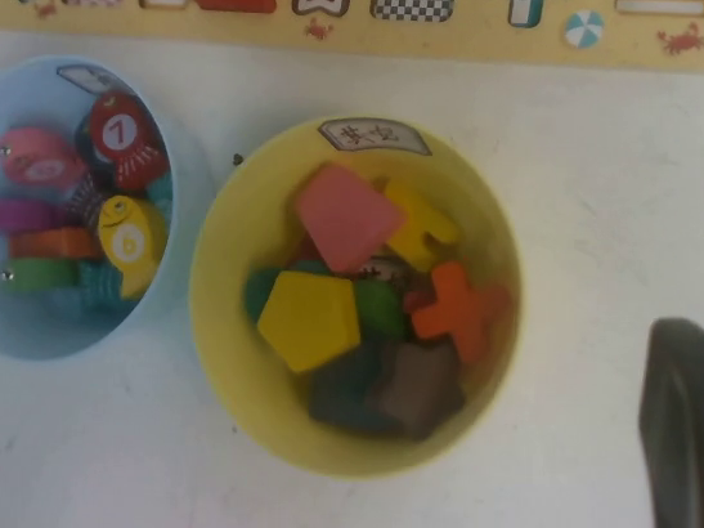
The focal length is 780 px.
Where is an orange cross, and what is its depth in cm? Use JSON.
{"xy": [453, 311], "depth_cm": 27.0}
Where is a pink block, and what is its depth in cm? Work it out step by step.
Location: (345, 218)
Edges: (307, 185), (378, 250)
Size in pixels = √((378 - 307)² + (250 - 185)²) = 96 px
Physical size ≈ 3.7 cm
Distance from the camera = focal length · physical size / size in pixels = 780 · 3.7 / 96 = 30.1 cm
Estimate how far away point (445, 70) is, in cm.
30.9
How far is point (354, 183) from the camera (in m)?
0.287
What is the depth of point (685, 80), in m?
0.280
